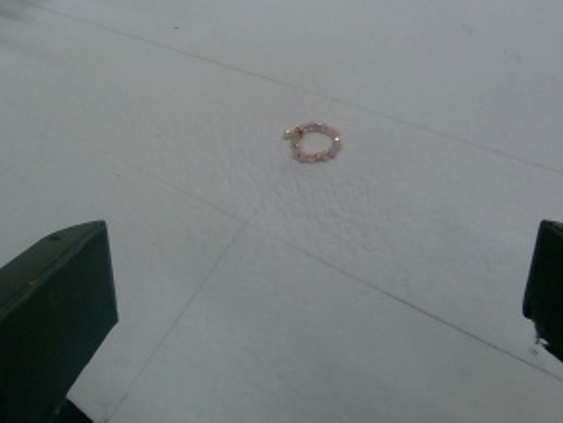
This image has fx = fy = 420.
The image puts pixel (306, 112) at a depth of 10 inches.
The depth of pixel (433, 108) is 9 inches.
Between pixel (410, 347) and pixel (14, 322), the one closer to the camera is pixel (14, 322).
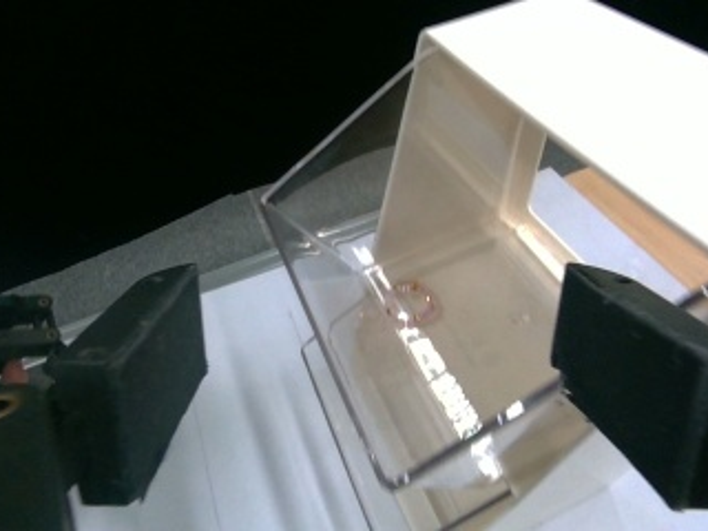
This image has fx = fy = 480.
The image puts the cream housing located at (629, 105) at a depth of 6 inches.
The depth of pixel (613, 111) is 6 inches.
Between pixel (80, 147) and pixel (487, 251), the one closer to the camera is pixel (487, 251).
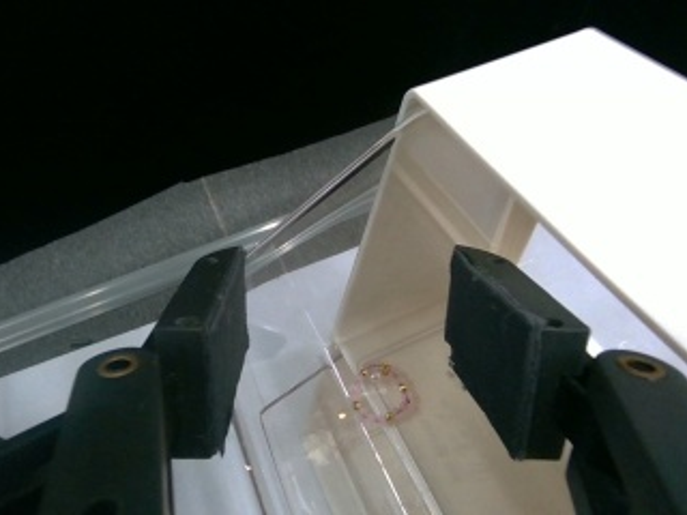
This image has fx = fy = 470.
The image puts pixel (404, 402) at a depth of 8 inches.
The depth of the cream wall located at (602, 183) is 4 inches.
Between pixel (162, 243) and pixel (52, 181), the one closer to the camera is pixel (52, 181).
